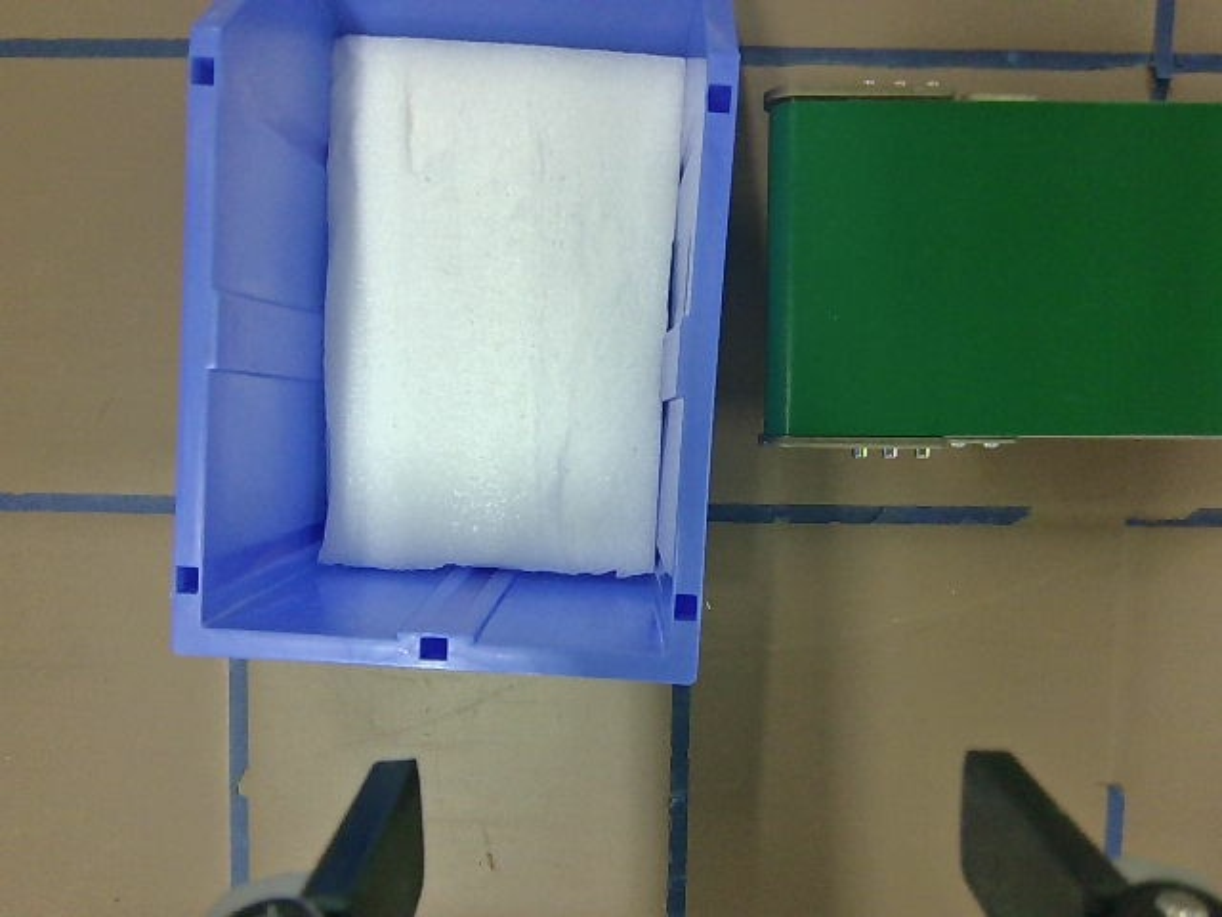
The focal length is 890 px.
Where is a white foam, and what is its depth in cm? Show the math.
Position in the image: (503, 176)
Endpoints: (481, 563), (510, 46)
Size in pixels = √((510 − 481)² + (563 − 46)²) = 518 px
Actual size ≈ 25.3 cm
Distance = focal length × actual size / size in pixels = 890 × 25.3 / 518 = 43.5 cm
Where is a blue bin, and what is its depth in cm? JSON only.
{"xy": [256, 597], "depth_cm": 37.5}
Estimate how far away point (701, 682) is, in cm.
47.9
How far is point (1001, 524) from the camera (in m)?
0.47
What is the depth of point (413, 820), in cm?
14.1
